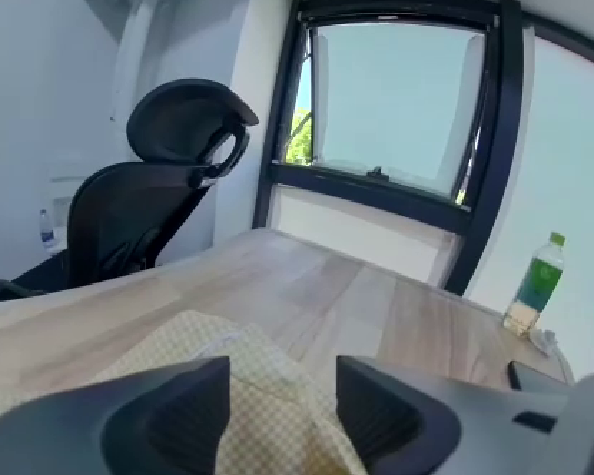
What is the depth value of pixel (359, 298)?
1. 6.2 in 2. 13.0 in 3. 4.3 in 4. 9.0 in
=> 2
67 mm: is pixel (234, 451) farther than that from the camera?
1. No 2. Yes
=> 2
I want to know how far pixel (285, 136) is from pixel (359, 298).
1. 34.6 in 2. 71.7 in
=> 1
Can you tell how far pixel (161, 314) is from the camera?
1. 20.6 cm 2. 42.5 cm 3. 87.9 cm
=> 1
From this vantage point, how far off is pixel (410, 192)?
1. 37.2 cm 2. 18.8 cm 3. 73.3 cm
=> 3
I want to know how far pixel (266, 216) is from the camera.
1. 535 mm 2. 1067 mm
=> 2
